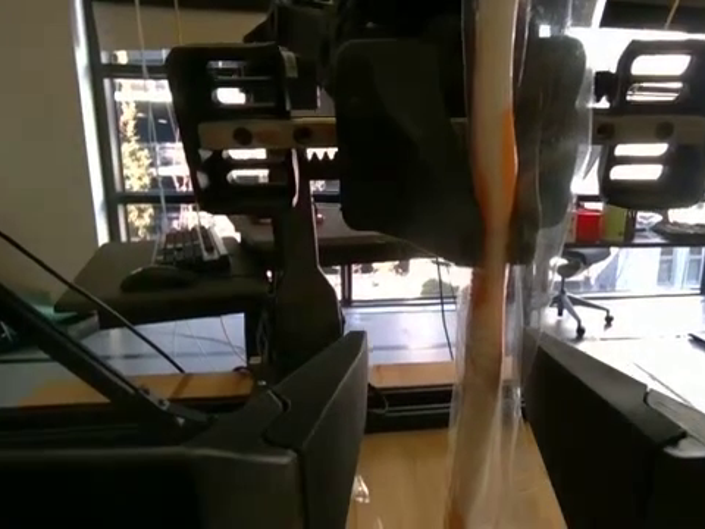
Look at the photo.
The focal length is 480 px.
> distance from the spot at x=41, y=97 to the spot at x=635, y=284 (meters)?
About 4.243 meters.
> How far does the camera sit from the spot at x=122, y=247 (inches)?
About 48.0 inches.
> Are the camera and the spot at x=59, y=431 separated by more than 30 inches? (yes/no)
No.
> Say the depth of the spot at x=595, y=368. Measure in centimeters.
About 7.8 centimeters.
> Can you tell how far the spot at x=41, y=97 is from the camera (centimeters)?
About 314.4 centimeters.
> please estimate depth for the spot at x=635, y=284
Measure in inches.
About 134.3 inches.
